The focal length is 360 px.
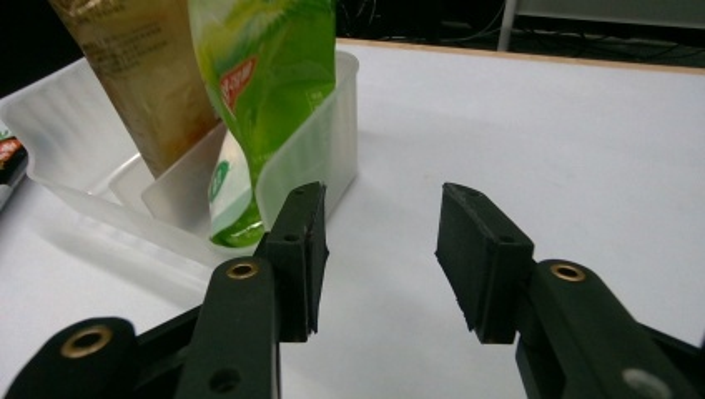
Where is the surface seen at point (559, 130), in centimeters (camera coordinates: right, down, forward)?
(17.2, -5.7, 29.7)

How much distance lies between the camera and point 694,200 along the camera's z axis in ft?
0.77

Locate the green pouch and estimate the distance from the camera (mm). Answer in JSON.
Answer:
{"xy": [258, 92], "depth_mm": 168}

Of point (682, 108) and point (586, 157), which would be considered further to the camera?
point (682, 108)

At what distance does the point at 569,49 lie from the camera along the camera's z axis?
1706mm

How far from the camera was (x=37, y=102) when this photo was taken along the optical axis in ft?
0.87

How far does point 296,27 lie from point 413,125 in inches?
6.94

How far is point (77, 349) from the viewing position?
2.15 inches

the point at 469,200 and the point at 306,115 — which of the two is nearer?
the point at 469,200

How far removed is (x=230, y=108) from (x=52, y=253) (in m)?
0.24

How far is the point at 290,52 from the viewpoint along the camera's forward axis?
177mm

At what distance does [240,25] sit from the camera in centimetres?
13.8

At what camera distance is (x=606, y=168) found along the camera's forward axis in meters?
0.26

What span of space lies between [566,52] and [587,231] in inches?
72.22

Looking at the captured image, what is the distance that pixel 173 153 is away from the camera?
23.0 centimetres

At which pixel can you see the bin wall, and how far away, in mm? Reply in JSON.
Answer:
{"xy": [333, 140], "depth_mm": 220}

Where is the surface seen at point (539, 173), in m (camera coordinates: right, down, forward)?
(0.139, -0.019, 0.268)

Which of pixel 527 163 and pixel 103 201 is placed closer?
pixel 103 201

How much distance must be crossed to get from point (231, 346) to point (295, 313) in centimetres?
2.5
